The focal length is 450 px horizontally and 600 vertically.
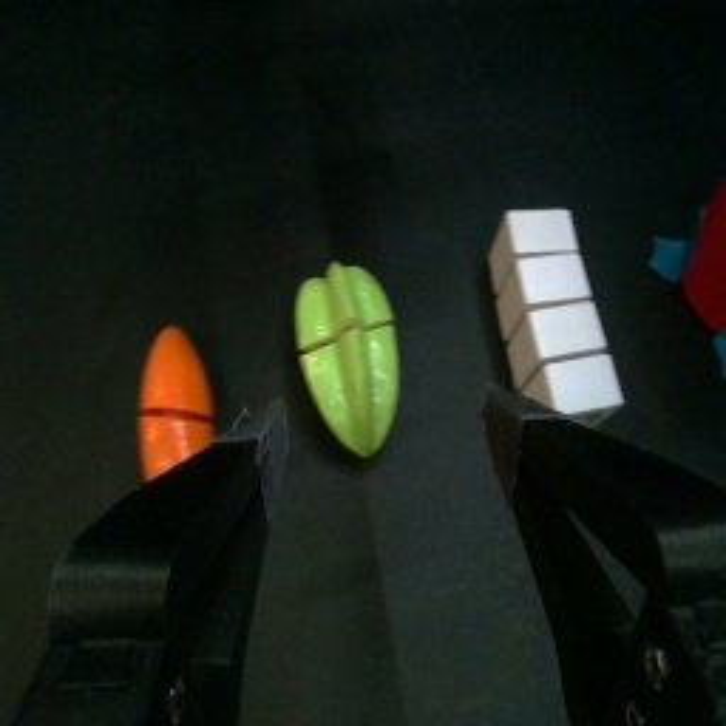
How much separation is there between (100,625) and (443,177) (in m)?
0.276

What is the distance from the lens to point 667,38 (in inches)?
13.78

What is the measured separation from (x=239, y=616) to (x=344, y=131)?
261mm

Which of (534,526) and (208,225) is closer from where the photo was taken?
(534,526)

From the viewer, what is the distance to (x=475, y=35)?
343 millimetres

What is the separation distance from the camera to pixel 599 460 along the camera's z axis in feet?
0.307

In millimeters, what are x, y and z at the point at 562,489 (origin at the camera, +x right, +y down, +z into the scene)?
(45, 22, 101)

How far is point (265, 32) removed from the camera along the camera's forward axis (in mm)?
336

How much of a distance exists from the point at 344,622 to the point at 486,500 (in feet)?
0.280

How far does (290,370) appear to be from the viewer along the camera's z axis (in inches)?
9.84

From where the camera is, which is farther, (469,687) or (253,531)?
(469,687)

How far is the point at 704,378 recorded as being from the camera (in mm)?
259

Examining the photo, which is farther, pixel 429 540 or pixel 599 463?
pixel 429 540

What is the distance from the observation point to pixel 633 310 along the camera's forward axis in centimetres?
27.1

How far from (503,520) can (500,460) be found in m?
0.107

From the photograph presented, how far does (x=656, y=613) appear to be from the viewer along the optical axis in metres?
0.074

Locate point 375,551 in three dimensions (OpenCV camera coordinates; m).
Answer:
(0.005, 0.071, 0.222)

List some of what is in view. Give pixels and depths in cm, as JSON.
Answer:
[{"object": "white block", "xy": [557, 313], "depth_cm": 22.8}, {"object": "worktop", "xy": [426, 114], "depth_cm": 31.5}, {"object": "starfruit", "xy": [347, 361], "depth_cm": 21.5}]
